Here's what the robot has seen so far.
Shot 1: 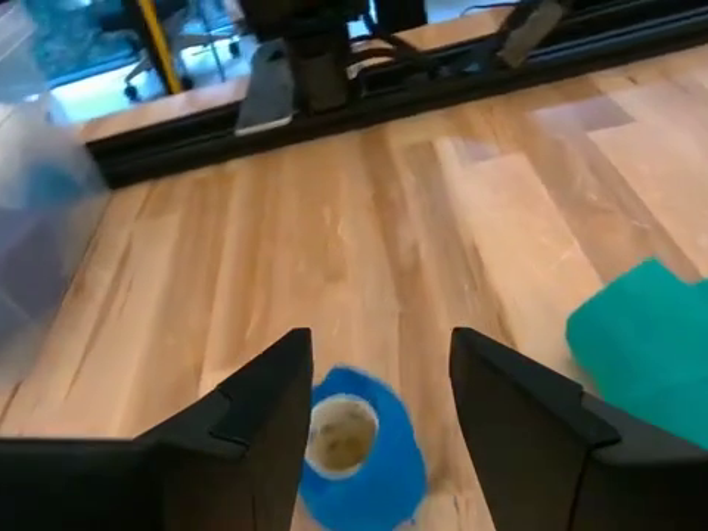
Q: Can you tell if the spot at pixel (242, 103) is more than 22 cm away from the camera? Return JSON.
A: {"value": true}
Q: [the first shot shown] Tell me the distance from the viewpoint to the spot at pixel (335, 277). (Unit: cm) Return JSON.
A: {"value_cm": 29.9}
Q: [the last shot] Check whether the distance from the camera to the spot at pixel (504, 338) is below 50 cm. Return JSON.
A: {"value": true}
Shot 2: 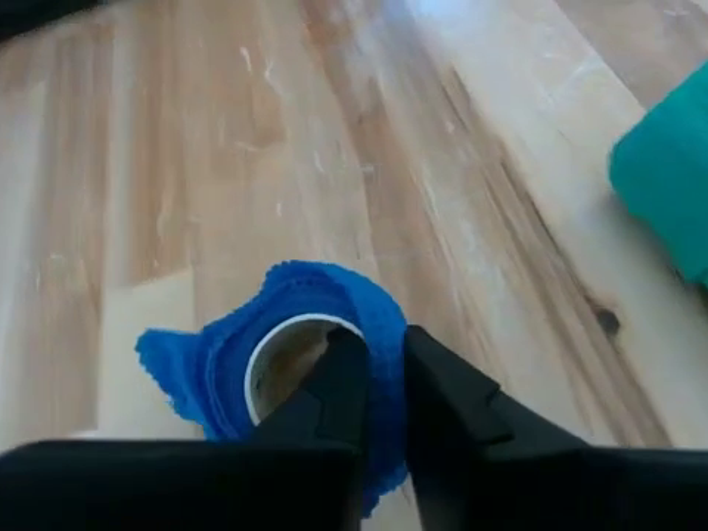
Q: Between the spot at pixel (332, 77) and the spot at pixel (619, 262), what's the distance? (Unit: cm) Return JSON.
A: {"value_cm": 14.8}
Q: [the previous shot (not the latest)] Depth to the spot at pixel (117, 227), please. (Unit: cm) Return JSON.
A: {"value_cm": 39.5}
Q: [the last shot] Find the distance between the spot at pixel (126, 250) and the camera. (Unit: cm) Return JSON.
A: {"value_cm": 19.9}
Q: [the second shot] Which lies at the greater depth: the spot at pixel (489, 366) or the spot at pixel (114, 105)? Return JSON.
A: {"value": "spot at pixel (114, 105)"}
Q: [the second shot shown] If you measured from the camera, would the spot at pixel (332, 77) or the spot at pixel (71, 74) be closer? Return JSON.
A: {"value": "spot at pixel (332, 77)"}
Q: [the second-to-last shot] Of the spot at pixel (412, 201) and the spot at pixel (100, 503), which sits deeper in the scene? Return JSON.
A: {"value": "spot at pixel (412, 201)"}
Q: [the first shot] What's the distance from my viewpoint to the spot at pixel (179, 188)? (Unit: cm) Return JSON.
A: {"value_cm": 42.2}
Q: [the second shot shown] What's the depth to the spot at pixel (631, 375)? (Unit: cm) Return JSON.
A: {"value_cm": 13.5}
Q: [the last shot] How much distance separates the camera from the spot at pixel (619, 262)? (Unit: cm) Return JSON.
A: {"value_cm": 15.3}
